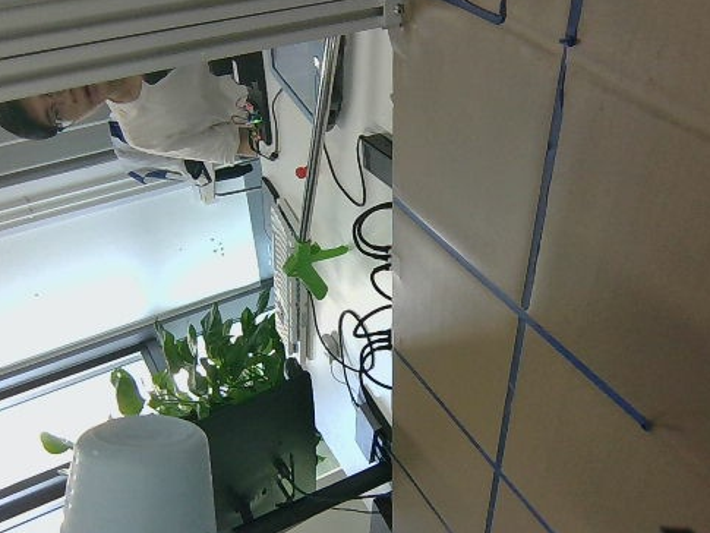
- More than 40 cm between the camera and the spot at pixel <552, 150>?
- Yes
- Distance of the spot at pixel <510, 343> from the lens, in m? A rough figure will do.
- I'd say 0.66 m.
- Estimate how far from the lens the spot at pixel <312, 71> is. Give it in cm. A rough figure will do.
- I'd estimate 100 cm.
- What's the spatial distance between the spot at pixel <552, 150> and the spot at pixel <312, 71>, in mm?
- Estimated: 558 mm.
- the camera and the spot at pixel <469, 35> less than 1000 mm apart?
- Yes
